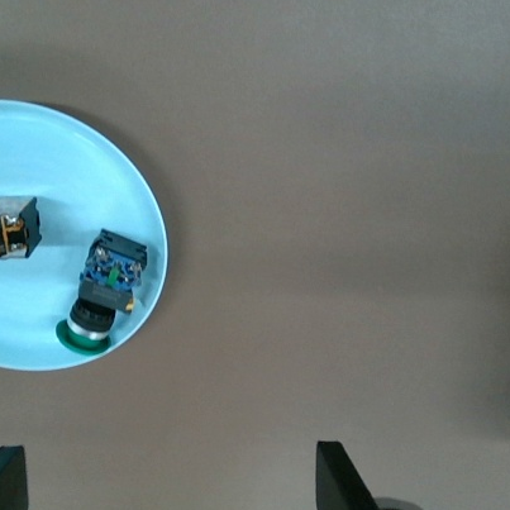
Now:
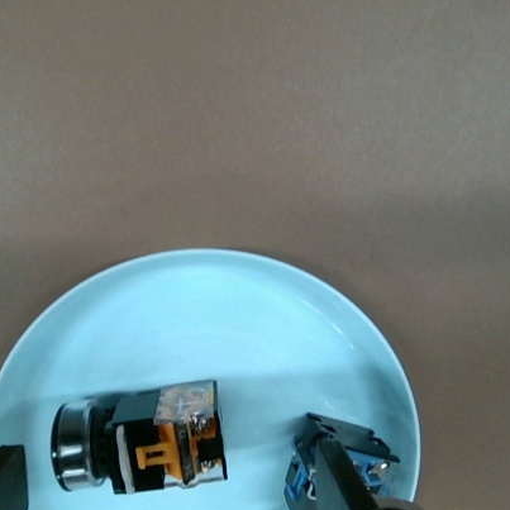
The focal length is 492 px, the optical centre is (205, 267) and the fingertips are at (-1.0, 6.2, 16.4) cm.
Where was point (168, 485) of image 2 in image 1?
out of view
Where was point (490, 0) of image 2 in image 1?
out of view
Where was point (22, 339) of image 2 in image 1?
out of view
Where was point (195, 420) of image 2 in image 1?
[7, 218]
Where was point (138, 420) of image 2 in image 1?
out of view
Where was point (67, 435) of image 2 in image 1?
out of view
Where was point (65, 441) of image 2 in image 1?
out of view
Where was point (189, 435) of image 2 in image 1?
[2, 227]
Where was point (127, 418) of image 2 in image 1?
out of view
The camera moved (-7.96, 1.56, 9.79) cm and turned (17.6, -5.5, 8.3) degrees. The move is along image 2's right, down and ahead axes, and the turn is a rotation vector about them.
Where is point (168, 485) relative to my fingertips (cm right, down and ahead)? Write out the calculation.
Match in image 1: out of view, so can't triangulate
Depth by eye ≈ 18.8 cm
Right of the camera = (x - centre x) × depth / focal length = (168 - 205) × 18.8 / 492 = -1.4 cm
Down from the camera = (y - centre y) × depth / focal length = (485 - 267) × 18.8 / 492 = 8.3 cm
From the fingertips = (right, down, depth) - fingertips = (-1.4, 8.3, 18.8) - (-1.0, 6.2, 16.4) = (-0.4, 2.1, 2.4) cm
Between the fingers? no
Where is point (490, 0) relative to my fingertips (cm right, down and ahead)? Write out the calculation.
Match in image 1: out of view, so can't triangulate
Depth by eye ≈ 20.0 cm
Right of the camera ≈ 11.7 cm
Down from the camera ≈ -11.0 cm
From the fingertips = (right, down, depth) - fingertips = (11.7, -11.0, 20.0) - (-1.0, 6.2, 16.4) = (12.7, -17.2, 3.6) cm
Between the fingers? no
